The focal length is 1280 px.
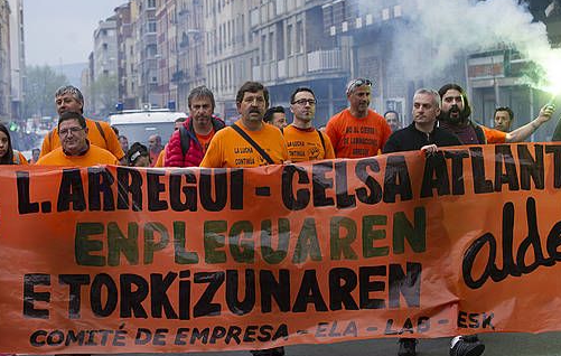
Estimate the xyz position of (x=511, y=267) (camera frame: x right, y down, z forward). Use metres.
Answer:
(1.51, 0.58, 8.41)

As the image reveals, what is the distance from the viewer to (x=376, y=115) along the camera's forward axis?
437 inches

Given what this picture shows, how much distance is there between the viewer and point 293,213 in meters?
8.44

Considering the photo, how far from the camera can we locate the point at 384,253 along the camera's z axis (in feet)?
27.6

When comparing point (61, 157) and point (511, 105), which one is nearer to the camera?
point (61, 157)

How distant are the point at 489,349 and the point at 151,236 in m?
2.39

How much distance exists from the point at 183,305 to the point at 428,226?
170 centimetres

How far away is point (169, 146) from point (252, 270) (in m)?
2.27

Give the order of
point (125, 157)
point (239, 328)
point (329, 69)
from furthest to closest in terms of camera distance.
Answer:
point (329, 69), point (125, 157), point (239, 328)

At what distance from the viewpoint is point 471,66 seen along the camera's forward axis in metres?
31.2

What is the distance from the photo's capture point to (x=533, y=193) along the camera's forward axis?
8.57 m

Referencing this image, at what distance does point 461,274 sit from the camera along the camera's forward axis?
329 inches

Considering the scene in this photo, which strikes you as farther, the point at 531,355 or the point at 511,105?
the point at 511,105

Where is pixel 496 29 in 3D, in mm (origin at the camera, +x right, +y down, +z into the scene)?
(4760, -3268, 28261)

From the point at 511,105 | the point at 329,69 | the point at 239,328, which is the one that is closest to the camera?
the point at 239,328

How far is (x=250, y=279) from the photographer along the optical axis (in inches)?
327

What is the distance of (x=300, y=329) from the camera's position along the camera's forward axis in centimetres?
822

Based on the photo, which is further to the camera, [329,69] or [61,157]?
[329,69]

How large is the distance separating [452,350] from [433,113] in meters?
1.64

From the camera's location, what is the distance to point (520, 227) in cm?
850

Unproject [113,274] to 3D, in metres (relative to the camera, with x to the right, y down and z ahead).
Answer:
(-1.08, 0.63, 8.28)

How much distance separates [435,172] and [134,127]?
1527 centimetres

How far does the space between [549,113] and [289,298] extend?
2.94m
